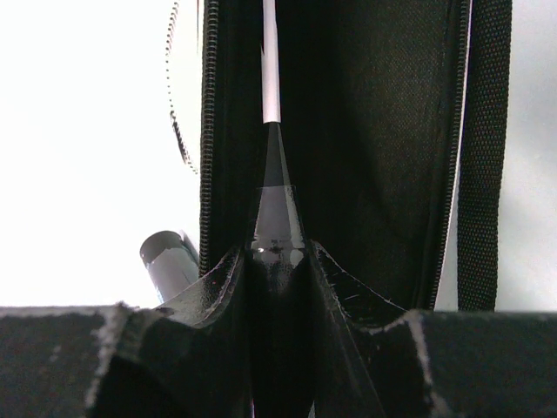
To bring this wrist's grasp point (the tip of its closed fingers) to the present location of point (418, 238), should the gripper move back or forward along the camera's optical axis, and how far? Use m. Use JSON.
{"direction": "forward", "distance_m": 0.021}

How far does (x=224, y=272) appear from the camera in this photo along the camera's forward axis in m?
0.105

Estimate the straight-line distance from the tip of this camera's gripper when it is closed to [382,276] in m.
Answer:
0.065

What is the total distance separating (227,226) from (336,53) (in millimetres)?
112

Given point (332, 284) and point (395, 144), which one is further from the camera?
point (395, 144)

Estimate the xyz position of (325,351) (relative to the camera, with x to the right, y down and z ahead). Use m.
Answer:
(0.011, 0.034, 0.078)

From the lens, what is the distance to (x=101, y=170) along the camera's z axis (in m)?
0.579

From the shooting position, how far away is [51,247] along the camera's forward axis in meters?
0.660

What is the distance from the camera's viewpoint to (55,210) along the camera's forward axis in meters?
0.598

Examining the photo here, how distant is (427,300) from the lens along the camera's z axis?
0.169 m

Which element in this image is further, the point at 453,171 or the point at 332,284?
the point at 453,171

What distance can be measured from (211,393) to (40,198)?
641 mm

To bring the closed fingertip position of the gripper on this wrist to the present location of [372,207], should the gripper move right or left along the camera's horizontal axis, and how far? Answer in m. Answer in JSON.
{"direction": "right", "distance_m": 0.051}

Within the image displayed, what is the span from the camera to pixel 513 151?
14.2 centimetres

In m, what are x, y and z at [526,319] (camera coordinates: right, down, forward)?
(0.024, 0.011, 0.032)

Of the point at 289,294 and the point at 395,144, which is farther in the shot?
the point at 395,144

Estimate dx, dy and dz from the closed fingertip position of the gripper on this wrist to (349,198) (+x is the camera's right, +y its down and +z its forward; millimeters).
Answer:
(39, -21, 35)

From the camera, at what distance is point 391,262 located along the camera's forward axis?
0.578 feet

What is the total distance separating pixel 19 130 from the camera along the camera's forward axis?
0.471 meters

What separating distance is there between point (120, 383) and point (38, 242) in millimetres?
749

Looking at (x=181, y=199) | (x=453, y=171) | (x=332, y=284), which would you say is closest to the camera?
(x=332, y=284)

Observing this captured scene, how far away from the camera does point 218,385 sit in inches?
2.59

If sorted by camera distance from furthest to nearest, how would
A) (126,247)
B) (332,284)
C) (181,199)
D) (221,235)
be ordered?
(126,247) → (181,199) → (221,235) → (332,284)

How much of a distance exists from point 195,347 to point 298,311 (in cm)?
6.8

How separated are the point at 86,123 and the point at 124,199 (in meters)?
0.182

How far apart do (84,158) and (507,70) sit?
1.915ft

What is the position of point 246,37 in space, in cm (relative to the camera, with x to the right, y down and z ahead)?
(-1.4, -6.9, 13.9)
